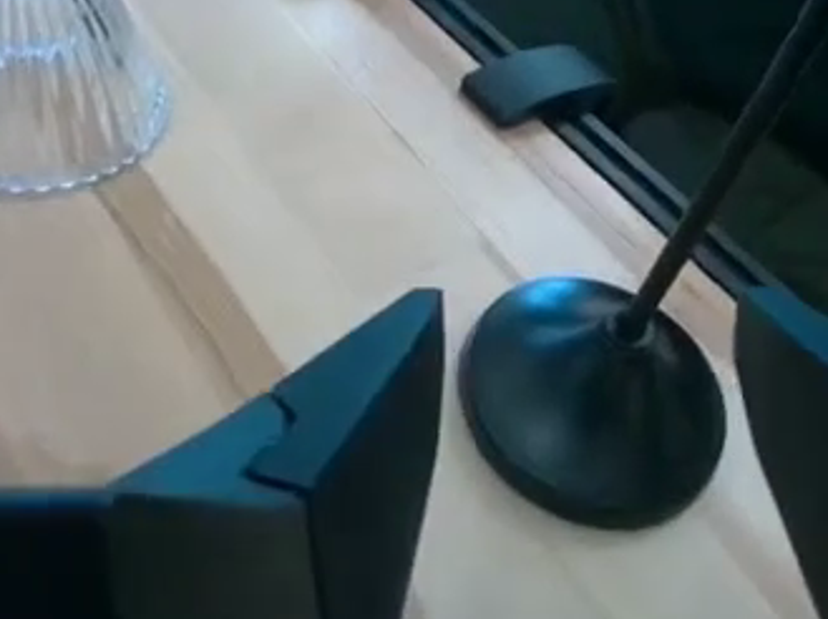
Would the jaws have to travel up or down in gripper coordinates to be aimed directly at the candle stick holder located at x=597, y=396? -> down
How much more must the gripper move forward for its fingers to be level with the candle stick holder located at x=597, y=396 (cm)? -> 7.5 centimetres
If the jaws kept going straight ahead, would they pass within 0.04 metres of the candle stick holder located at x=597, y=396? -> nope
